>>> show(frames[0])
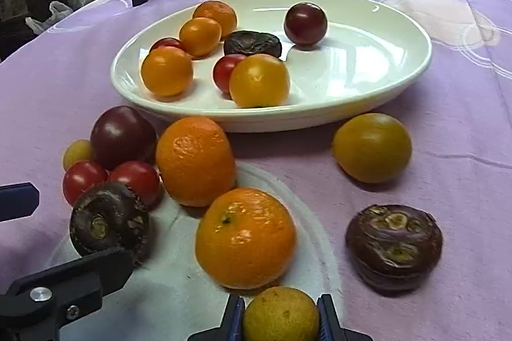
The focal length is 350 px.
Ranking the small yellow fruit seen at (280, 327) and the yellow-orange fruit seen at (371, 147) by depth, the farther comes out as the yellow-orange fruit.
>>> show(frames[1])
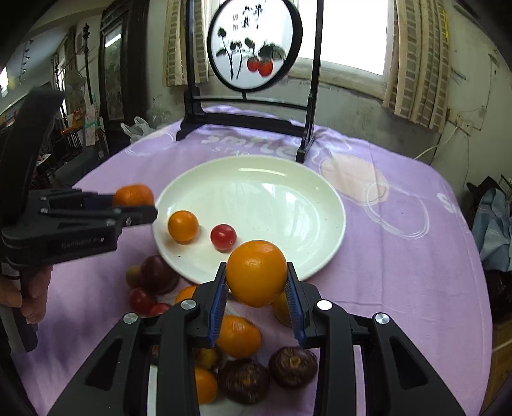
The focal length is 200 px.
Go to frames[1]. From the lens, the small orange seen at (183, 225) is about 0.215 m away.
